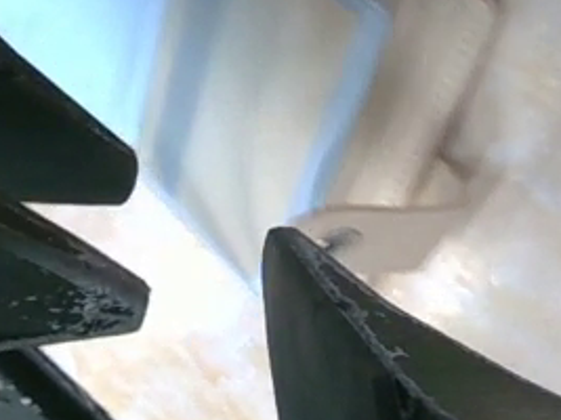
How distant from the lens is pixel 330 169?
0.232m

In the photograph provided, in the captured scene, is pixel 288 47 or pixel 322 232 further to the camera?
pixel 288 47

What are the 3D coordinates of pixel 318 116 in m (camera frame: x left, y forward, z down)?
(-0.009, 0.226, -0.023)

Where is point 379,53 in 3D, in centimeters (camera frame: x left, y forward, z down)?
(-2.2, 20.7, -3.5)

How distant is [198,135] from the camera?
0.830ft

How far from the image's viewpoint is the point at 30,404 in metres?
0.394

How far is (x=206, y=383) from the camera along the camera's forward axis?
1.007 ft

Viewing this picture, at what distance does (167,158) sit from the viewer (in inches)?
10.40

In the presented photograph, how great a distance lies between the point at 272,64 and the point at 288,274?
10.4 centimetres

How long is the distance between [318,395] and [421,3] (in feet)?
0.355

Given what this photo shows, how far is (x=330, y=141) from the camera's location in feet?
0.747

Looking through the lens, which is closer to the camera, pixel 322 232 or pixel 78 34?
pixel 322 232

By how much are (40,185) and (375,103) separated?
7.9cm

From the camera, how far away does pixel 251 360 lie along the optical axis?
0.945 feet

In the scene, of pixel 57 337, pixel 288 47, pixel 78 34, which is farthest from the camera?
pixel 78 34

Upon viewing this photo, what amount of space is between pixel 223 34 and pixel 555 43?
0.268 ft

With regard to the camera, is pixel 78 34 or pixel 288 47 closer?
pixel 288 47

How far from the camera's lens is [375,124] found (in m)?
0.218

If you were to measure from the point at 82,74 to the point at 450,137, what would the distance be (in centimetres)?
11.3

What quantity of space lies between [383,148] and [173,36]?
0.063 m

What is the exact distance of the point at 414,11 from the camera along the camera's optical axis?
19.7cm

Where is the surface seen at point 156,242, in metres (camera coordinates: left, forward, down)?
(0.040, 0.290, 0.010)

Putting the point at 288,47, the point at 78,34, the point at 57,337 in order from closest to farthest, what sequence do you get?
1. the point at 57,337
2. the point at 288,47
3. the point at 78,34
